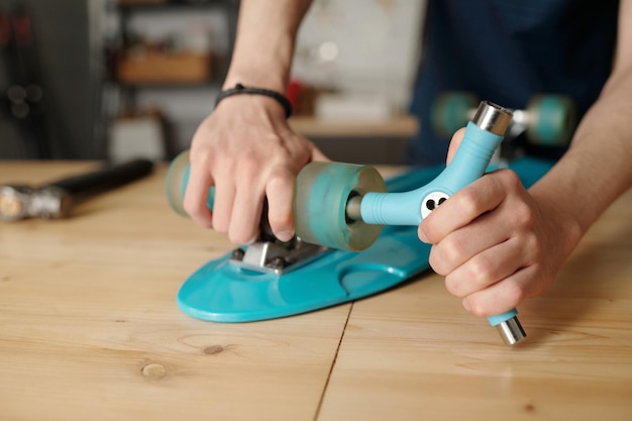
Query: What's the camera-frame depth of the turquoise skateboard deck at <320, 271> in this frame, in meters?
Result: Roughly 0.891 m.
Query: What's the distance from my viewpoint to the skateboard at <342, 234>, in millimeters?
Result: 814 mm.
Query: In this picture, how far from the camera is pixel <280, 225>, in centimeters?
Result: It's about 84.2 cm away.
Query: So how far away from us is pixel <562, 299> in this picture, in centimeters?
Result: About 84.4 cm.
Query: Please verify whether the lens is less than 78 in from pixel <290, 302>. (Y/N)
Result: Y
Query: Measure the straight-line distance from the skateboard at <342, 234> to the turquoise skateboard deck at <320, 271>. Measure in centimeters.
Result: Roughly 8.8 cm in a straight line.
